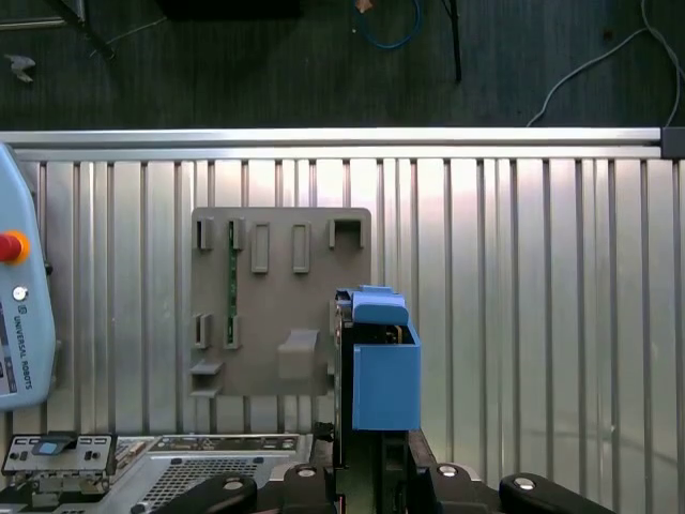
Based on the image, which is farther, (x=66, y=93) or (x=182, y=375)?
(x=66, y=93)

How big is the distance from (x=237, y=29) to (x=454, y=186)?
1130 mm

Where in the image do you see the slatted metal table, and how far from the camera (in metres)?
[536, 320], 0.500 metres

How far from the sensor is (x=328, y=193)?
497mm

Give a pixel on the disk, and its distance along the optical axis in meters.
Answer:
(382, 369), 0.122 meters

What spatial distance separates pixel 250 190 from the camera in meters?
0.49

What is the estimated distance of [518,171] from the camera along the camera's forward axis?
501 mm

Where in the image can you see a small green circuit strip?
(230,285)

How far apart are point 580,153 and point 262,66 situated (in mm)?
1078

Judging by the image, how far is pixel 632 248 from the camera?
1.647ft

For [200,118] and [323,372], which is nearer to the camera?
[323,372]

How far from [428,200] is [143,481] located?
1.341ft

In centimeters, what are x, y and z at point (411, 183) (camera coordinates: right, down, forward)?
(8.2, -9.3, 50.3)

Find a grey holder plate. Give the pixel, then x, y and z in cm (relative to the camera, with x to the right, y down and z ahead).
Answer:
[279,300], at (-7.2, 4.4, 48.7)

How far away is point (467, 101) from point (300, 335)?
1133 millimetres

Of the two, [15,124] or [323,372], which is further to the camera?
[15,124]

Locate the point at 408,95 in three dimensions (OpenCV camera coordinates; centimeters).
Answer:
(20.4, -51.6, 131.2)

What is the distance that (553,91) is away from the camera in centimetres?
132.6

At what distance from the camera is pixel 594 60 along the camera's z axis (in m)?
1.33

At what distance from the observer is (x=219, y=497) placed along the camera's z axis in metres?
0.10

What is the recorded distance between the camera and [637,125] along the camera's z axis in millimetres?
1328
